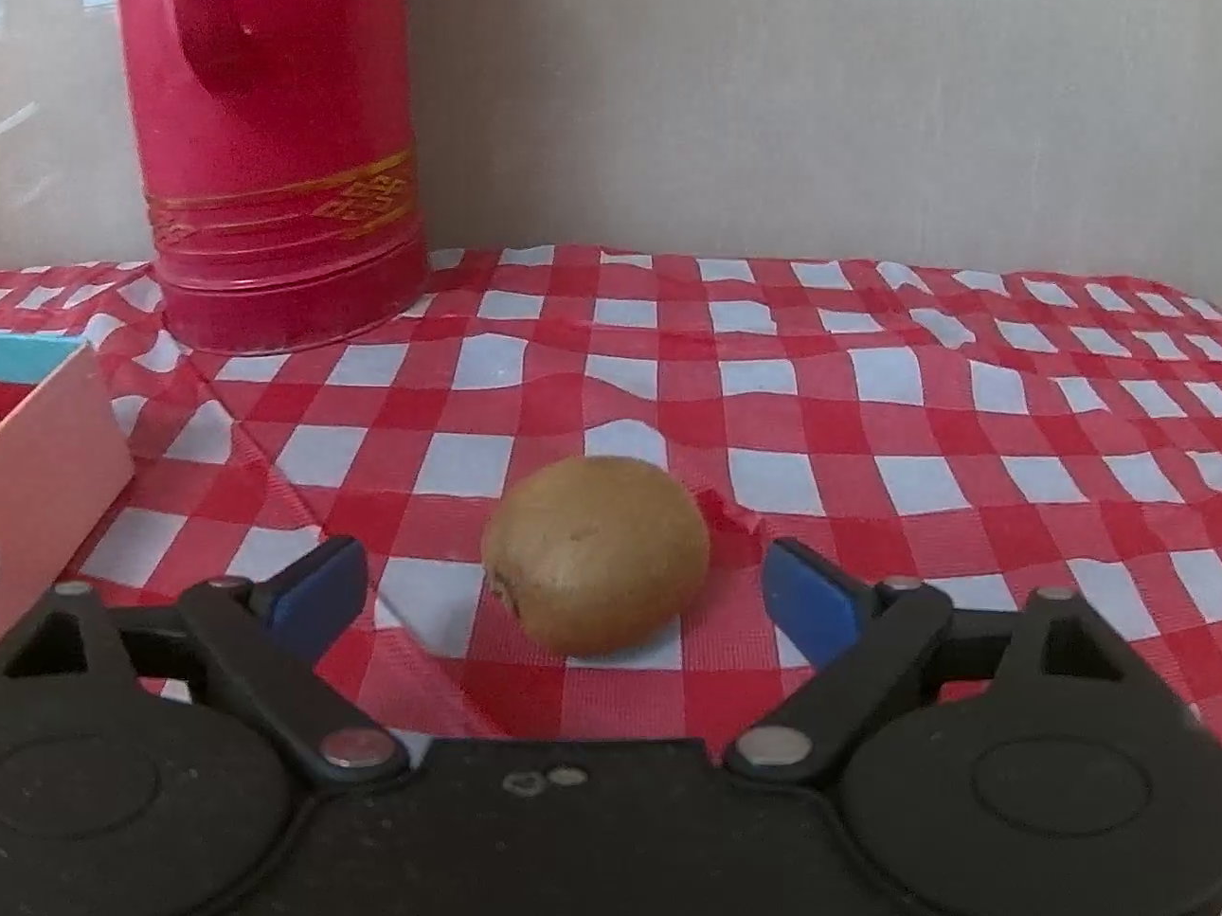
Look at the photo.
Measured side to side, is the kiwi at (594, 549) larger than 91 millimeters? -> No.
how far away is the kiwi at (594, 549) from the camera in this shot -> Maybe 158 millimeters.
